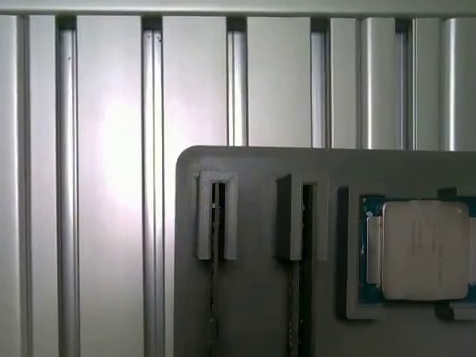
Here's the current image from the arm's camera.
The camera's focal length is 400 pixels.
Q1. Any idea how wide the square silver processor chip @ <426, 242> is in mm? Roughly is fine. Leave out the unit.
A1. 38

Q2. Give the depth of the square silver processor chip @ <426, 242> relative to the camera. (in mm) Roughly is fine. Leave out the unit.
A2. 164

